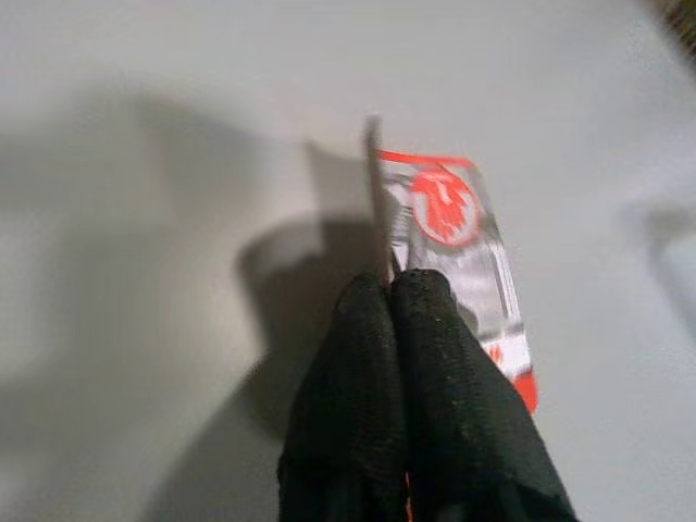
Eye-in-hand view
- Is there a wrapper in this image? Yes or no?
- Yes.
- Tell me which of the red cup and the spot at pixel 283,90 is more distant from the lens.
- Red cup not visible.
